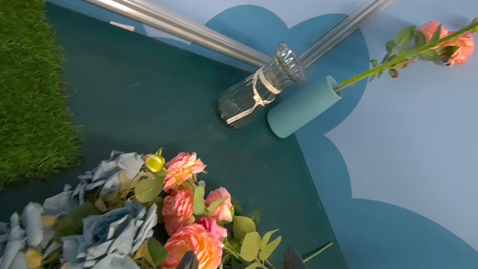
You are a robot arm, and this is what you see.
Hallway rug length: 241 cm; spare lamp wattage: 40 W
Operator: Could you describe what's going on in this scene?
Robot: A dark green surface holds a clear glass vase tied with a pale ribbon and, beside it, a blue-green vase with a single flower in it. A cluster of pink, orange and dusty blue flowers sits nearby, along with a patch of grass-like material. Behind them is a pale blue backdrop with darker rounded, cloud-like shapes.
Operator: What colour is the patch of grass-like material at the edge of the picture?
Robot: Bright green
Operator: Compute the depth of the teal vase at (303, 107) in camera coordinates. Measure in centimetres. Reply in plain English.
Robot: From where the picture was taken, the teal vase at (303, 107) is about 62.9 cm away.
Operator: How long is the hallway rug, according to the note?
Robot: 241 cm
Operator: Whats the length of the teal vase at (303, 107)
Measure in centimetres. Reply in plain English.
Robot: Judging from the image, the teal vase at (303, 107) is about 22.1 cm long.
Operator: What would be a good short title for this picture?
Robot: Vases and Blooms on Display
